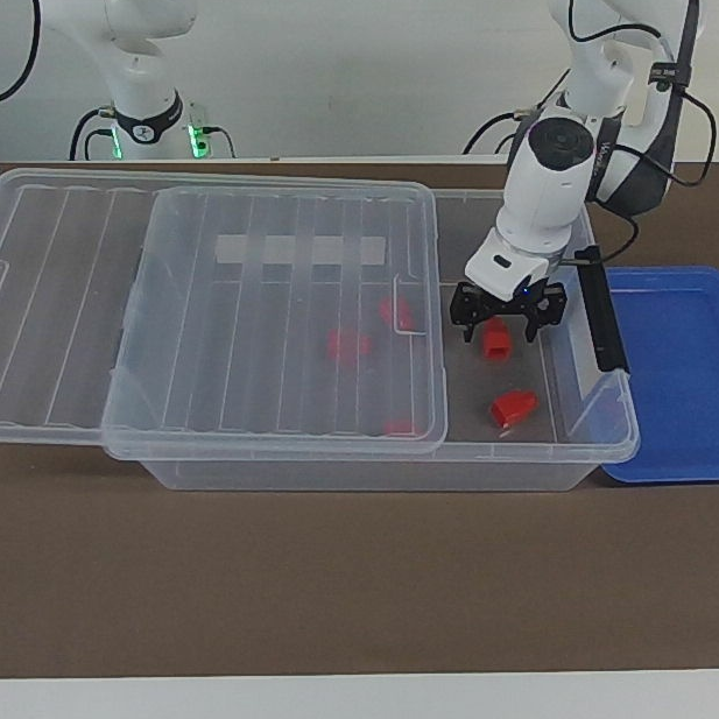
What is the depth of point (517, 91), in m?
1.914
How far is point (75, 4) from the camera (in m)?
1.085
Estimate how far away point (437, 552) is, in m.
0.863
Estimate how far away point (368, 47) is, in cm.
177.9
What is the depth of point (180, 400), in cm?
77.6
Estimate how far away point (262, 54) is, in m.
1.778
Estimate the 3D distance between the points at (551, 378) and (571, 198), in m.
0.331
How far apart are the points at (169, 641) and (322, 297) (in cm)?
42.5
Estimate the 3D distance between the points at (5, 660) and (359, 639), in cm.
38.9
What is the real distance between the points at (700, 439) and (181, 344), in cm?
68.2
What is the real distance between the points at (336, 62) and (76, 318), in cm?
119.6
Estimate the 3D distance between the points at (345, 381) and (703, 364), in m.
0.547
